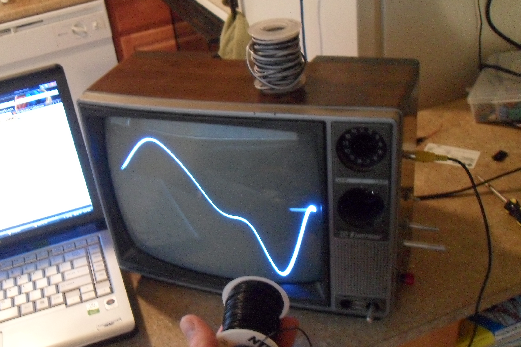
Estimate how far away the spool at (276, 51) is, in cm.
66.8
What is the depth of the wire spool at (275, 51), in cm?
66.8
